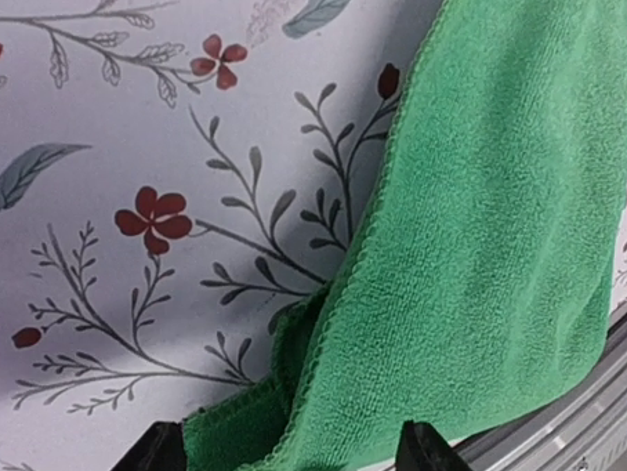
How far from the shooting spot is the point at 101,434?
0.128m

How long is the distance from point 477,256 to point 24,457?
0.159 metres

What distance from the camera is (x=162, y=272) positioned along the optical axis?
0.126 meters

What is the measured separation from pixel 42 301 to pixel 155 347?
35 mm

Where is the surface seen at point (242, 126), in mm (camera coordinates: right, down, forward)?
(-19, -30, 125)

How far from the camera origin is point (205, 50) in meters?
0.116

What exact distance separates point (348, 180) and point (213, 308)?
0.184ft

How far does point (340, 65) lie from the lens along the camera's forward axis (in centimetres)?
13.3

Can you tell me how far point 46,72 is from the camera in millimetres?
100

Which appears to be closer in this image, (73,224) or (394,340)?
(73,224)

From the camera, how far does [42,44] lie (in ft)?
0.320

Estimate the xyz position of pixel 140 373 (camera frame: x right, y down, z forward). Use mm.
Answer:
(-51, 42, 129)

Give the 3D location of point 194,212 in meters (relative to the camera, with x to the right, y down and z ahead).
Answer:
(-0.033, -0.006, 0.125)

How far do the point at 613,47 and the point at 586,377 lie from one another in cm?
20.2

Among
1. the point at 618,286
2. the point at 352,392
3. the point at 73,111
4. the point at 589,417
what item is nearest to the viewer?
the point at 73,111

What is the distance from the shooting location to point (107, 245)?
11.7 cm

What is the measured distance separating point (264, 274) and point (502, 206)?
7.9cm

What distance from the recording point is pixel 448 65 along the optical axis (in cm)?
13.2

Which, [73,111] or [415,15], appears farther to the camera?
[415,15]

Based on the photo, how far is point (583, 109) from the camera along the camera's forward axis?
150 mm

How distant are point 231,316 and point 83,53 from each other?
85mm

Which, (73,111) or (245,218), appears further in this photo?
(245,218)

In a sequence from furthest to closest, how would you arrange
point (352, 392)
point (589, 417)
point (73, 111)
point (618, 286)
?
1. point (589, 417)
2. point (618, 286)
3. point (352, 392)
4. point (73, 111)
